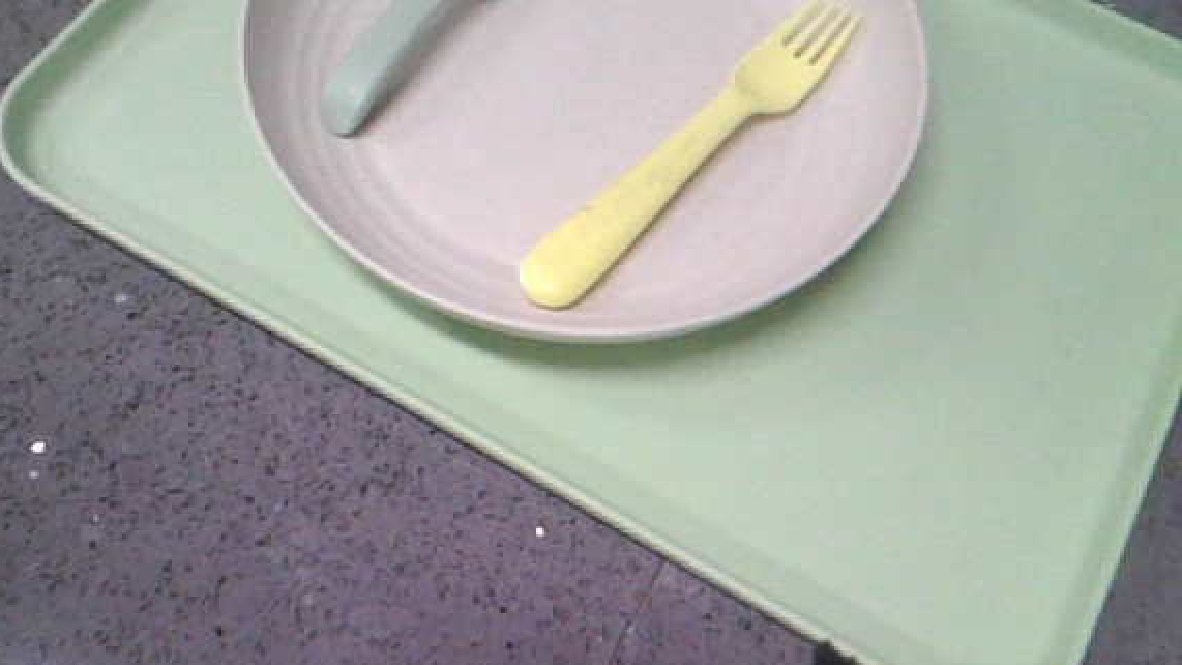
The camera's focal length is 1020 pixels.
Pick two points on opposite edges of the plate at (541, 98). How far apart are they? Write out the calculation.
Real size ≈ 19.5 cm
Opposite edges: (278, 170), (907, 170)
Size in pixels = 907 − 278 = 629 px
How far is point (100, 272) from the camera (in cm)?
33.3
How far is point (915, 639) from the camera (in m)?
0.295
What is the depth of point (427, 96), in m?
0.357
